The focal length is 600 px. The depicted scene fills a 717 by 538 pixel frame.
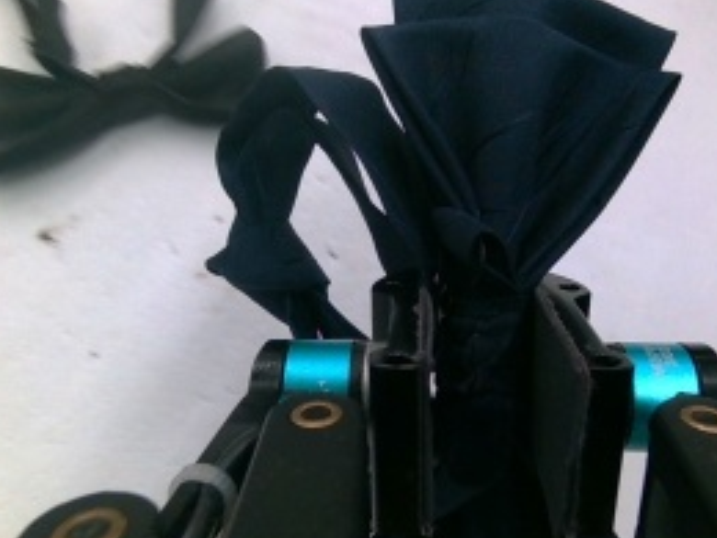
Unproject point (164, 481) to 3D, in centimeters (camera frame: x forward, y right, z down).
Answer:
(16.3, -5.1, 5.7)

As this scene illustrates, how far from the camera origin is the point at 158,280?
18.9 centimetres

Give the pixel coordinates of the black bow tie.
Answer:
(92, 92)

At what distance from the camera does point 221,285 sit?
0.619 ft

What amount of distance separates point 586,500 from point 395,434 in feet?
0.083

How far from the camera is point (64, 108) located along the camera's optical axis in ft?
0.660

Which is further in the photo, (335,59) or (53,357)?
(335,59)

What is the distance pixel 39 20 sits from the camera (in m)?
0.214

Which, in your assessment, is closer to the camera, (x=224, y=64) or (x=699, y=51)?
(x=224, y=64)

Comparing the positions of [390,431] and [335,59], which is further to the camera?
[335,59]

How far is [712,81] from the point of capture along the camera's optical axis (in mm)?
229

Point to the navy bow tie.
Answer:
(508, 142)

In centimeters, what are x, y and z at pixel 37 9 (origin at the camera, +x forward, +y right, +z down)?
(21.7, -10.8, -8.8)

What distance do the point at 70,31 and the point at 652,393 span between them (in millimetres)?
239

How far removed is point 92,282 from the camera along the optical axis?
0.189 metres

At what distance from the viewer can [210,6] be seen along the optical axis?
24.1cm

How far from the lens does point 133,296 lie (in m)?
0.187

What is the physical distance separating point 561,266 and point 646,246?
3.2cm
